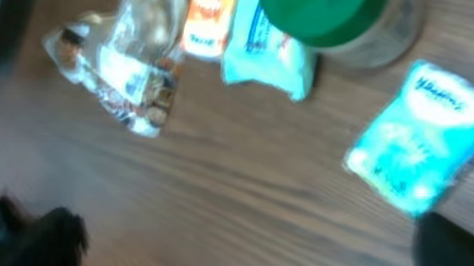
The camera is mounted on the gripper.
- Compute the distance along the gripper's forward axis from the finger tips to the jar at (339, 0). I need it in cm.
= 12.2
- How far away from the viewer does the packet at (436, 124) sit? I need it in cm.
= 21.1
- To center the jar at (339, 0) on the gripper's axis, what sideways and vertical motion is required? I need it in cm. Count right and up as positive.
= 3.8, 2.5
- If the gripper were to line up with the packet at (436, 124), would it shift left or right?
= right
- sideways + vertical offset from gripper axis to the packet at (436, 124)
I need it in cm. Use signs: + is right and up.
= 9.1, -3.7
